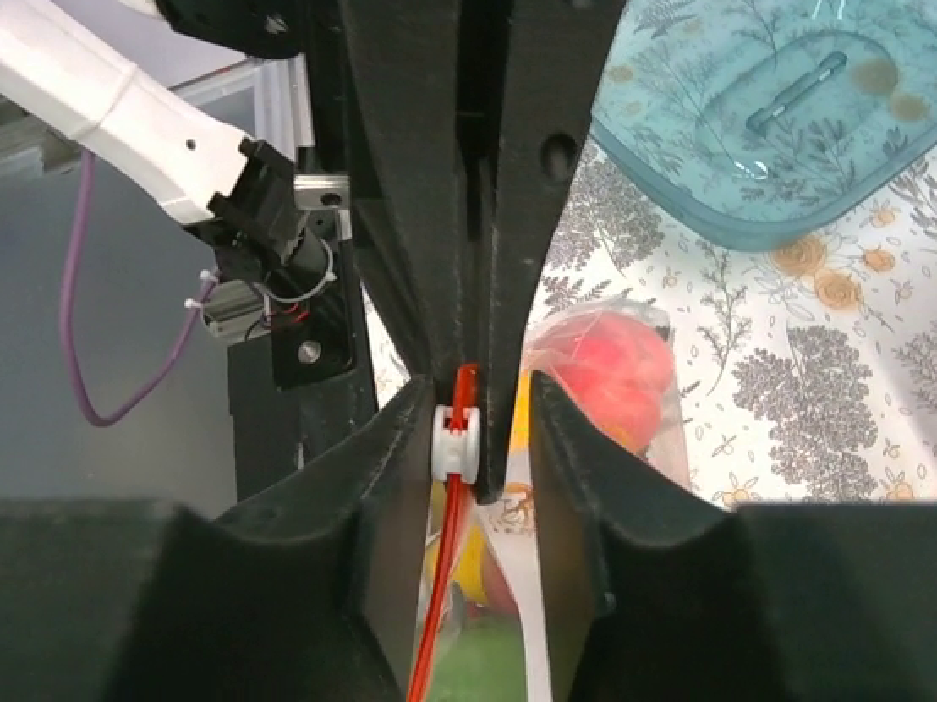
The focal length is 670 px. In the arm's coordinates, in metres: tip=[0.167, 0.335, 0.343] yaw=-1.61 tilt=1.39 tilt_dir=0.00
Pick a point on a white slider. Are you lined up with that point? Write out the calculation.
White slider: pixel (454, 442)
Spot straight below the gripper: (481, 388)
Error right in the picture: about -0.004 m
Error up in the picture: about -0.013 m
Picture right, in the arm's axes = (cos(yaw), sin(yaw)) = (cos(-1.61), sin(-1.61)) = (-0.039, -0.999)
Picture up, in the arm's axes = (-sin(yaw), cos(yaw)) = (0.999, -0.039)
Move = error right * picture right + error up * picture up = -0.004 * (-0.039, -0.999) + (-0.013) * (0.999, -0.039) = (-0.013, 0.005) m
New position = tip + move = (0.167, 0.335) + (-0.013, 0.005) = (0.154, 0.340) m
Distance to move = sqrt((-0.013)^2 + 0.005^2) = 0.014 m
Lined up (within 0.02 m)? 0.014 < 0.02, so yes
